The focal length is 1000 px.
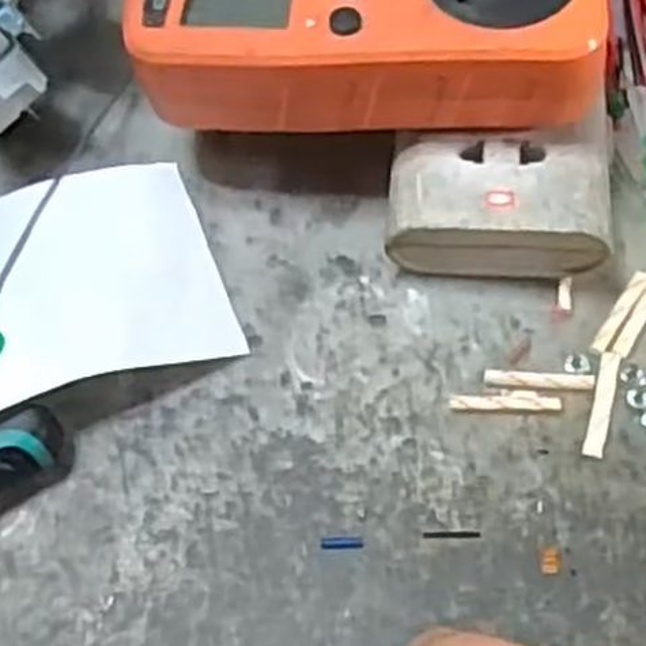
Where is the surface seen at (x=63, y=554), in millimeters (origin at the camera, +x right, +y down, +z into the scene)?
(-64, 57, 260)

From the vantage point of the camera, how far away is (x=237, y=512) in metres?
0.262

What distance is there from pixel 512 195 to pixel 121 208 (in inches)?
4.47

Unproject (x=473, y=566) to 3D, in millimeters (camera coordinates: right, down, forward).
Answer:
(39, 62, 253)

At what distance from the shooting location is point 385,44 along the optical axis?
0.253 m

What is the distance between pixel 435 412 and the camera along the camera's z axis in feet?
0.893

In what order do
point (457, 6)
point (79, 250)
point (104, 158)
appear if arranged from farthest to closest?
point (104, 158) > point (79, 250) > point (457, 6)

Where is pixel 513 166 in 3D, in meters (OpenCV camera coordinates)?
(0.053, -0.044, 0.274)

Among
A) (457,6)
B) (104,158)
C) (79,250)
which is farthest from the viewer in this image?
(104,158)

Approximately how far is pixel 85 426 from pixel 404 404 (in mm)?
85

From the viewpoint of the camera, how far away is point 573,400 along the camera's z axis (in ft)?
0.888

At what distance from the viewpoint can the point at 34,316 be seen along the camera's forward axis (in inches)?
10.68

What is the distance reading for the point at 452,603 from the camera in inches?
9.82

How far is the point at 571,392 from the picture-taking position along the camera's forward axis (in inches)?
10.67

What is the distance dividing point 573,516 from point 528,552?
0.016 m

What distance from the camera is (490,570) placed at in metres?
0.253

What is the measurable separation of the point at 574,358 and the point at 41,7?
8.43 inches

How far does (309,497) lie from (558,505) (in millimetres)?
65

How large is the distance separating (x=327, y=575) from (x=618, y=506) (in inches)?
3.07

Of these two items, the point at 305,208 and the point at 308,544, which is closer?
the point at 308,544

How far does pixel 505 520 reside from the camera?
25.8 cm
